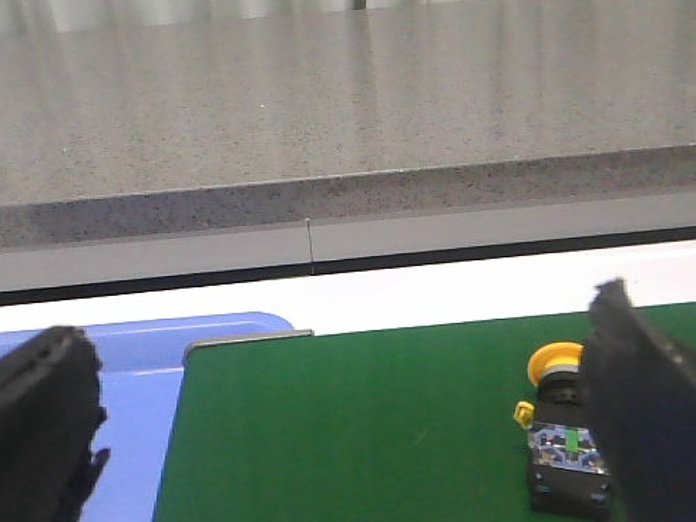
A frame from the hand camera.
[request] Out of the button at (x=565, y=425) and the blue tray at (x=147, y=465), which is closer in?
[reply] the button
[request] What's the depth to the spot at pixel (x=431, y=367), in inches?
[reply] about 15.8 in
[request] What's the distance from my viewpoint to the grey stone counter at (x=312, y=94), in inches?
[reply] about 29.5 in
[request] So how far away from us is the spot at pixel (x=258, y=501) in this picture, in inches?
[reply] about 13.2 in
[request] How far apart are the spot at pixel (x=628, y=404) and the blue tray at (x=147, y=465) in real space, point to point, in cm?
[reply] about 39.5 cm
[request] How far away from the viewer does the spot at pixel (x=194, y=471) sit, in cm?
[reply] about 35.1 cm
